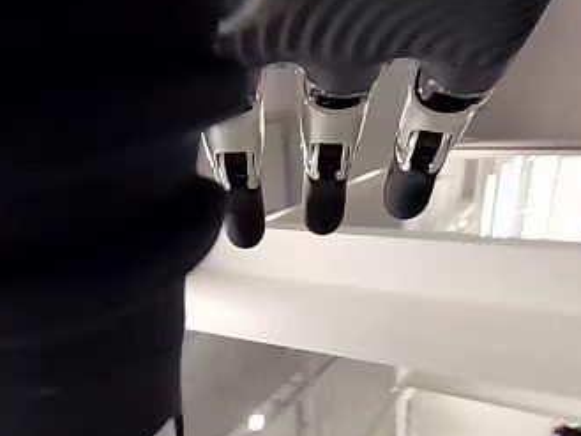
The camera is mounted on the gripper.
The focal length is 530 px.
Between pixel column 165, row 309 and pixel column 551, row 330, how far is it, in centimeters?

124.9

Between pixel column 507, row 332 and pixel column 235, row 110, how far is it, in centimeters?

125.2

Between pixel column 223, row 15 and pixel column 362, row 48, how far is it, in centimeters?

2.1

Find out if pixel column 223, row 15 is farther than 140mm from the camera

no

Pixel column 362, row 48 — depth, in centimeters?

7.0

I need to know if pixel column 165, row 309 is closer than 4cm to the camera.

no

